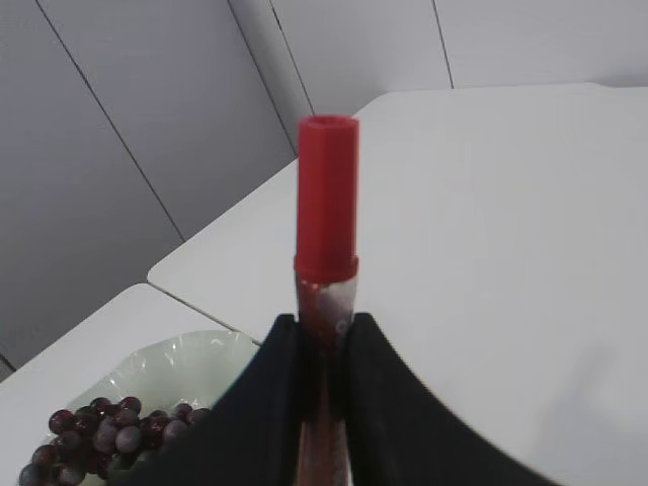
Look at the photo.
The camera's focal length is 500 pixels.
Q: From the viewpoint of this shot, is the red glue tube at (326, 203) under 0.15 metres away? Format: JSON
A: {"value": true}
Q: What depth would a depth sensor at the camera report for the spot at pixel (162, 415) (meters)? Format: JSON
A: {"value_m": 0.435}
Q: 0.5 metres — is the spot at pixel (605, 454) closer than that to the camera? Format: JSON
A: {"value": true}
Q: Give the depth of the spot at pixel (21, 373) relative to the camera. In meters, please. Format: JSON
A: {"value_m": 0.641}
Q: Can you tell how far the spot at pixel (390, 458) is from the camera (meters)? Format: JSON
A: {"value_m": 0.065}
